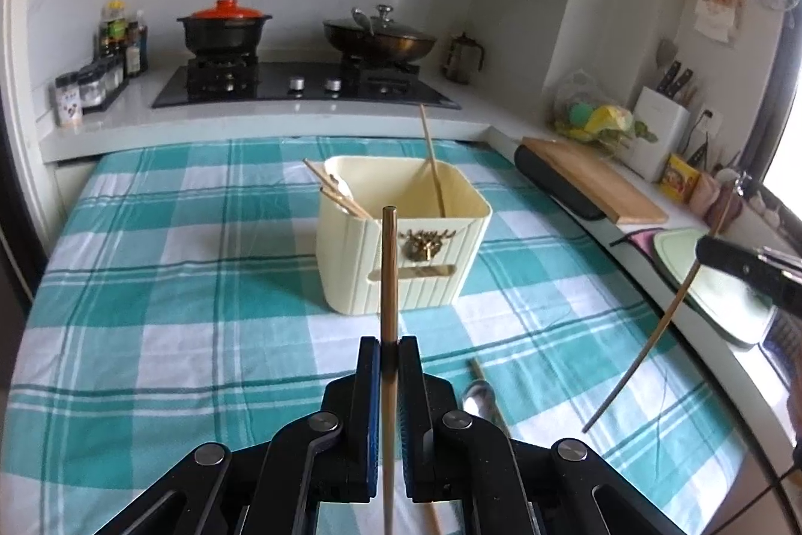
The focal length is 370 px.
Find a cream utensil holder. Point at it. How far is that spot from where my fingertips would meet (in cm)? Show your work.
Where the fingertips would meet: at (384, 350), depth ≈ 13.1 cm
Cream utensil holder: at (439, 249), depth ≈ 36.0 cm
Ahead = object depth − fingertip depth = 36.0 − 13.1 = 22.9 cm
Right of the fingertips ≈ 5.4 cm
Down from the fingertips ≈ -3.8 cm
Straight-line distance = √(ahead² + right² + down²) = √(22.9² + 5.4² + (-3.8)²) = 23.8 cm
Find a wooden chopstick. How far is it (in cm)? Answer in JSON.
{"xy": [439, 204], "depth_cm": 44.4}
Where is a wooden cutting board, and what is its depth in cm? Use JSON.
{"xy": [575, 163], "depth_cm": 71.2}
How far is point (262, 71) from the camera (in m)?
0.912
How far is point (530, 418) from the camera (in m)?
0.324
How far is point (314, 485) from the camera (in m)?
0.064
